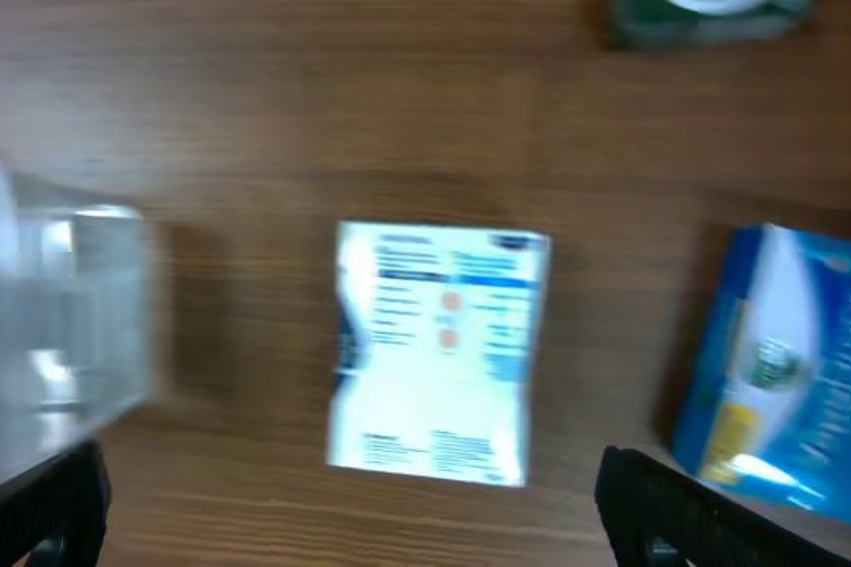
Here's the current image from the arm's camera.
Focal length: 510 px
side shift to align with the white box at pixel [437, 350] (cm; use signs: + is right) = 2.9
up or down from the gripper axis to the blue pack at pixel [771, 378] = down
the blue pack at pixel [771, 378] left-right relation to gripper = right
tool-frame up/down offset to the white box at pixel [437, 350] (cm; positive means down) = 4.2
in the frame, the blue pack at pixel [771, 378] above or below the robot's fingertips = above
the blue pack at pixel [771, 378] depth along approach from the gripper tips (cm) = 9.9
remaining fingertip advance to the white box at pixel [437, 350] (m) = 0.108
